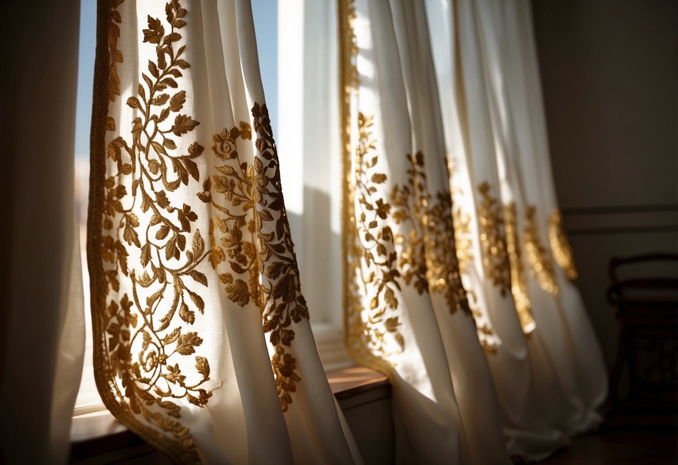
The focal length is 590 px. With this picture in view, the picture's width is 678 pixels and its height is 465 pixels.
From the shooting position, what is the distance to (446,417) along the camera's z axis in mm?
1526

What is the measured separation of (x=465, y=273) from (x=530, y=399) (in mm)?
481

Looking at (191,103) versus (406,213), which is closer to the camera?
(191,103)

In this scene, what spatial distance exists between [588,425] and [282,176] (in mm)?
1548

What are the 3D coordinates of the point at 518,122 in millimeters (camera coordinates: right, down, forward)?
(755, -462, 2488)

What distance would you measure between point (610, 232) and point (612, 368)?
2.21 feet

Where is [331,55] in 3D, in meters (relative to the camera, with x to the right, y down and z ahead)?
(-0.03, -0.58, 1.94)

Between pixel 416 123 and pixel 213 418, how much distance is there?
102cm

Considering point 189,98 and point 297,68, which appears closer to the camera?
point 189,98

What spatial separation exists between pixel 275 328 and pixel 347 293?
1.75 feet

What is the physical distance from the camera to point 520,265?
2270mm

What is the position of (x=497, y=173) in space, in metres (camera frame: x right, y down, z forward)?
(0.58, -0.21, 2.15)

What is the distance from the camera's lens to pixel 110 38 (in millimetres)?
1038

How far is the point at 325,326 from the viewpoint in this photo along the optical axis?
1.87 meters

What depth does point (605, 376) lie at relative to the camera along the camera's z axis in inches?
98.0

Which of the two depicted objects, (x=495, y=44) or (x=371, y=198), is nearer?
(x=371, y=198)

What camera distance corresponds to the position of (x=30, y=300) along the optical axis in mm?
883

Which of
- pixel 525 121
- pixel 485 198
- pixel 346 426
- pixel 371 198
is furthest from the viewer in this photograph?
pixel 525 121

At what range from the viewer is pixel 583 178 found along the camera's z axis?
9.84ft

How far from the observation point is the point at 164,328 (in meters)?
1.05

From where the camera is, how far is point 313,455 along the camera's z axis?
3.88ft

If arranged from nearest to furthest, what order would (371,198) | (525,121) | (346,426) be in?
(346,426) < (371,198) < (525,121)

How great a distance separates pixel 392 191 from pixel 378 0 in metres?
0.54
